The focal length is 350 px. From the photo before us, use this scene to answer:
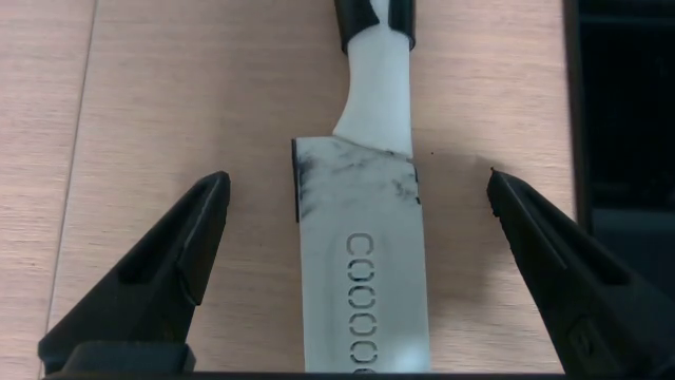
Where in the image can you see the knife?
[359,253]

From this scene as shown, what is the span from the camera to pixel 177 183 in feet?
0.47
